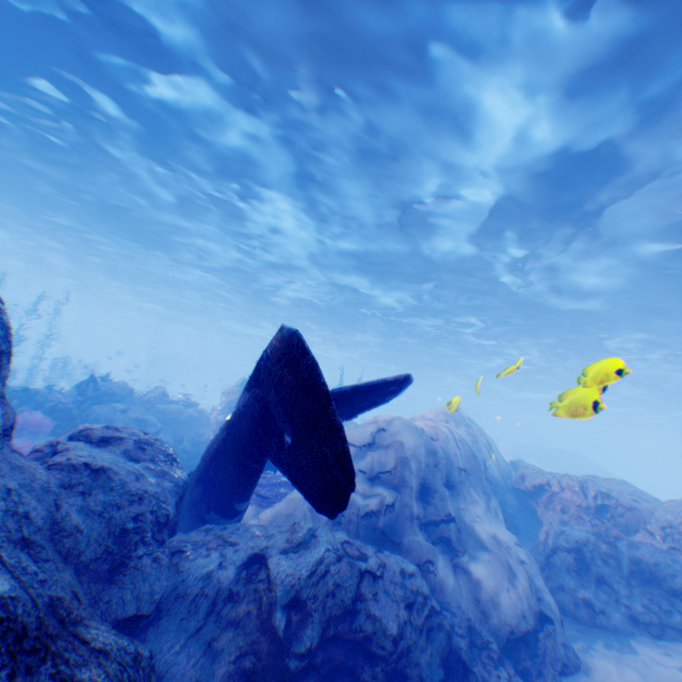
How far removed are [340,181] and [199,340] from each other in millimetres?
54249

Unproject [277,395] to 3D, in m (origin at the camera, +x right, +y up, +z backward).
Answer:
(-0.70, -0.61, -3.77)

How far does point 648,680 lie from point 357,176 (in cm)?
1512

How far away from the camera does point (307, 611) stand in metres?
4.60

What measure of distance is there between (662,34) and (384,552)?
38.9 ft

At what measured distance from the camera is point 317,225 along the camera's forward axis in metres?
17.0

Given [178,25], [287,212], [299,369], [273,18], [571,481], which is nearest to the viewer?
[299,369]

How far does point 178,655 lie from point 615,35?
44.1 feet

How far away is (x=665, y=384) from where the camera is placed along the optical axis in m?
29.0

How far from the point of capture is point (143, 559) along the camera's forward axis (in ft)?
13.6

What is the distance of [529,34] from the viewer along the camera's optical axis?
7680 mm

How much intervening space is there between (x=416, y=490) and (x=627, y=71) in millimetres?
11056

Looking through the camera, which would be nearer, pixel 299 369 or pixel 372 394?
pixel 299 369

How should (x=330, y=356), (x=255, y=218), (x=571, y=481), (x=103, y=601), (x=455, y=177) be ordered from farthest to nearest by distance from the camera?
(x=330, y=356) > (x=255, y=218) > (x=455, y=177) > (x=571, y=481) > (x=103, y=601)

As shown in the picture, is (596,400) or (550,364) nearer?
(596,400)

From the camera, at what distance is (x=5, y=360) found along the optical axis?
4348 millimetres

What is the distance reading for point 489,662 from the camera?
19.0 feet

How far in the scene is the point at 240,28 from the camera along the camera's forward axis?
8.87 meters

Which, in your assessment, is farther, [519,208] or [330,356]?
[330,356]

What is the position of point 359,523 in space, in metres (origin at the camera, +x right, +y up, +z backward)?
(0.40, -3.88, -7.23)

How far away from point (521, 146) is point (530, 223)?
3.96 meters

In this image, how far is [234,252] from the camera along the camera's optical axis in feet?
72.5

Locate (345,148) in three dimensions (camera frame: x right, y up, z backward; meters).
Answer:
(0.17, 6.74, -11.95)
